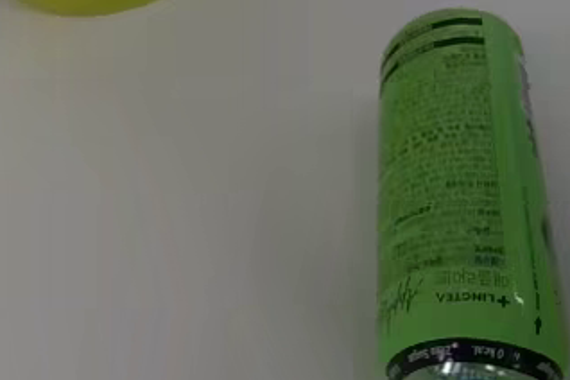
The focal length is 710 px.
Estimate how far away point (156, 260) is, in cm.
32.4
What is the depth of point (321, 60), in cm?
39.3
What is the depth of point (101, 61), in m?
0.43
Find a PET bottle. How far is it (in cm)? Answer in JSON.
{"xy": [470, 205], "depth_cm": 24.4}
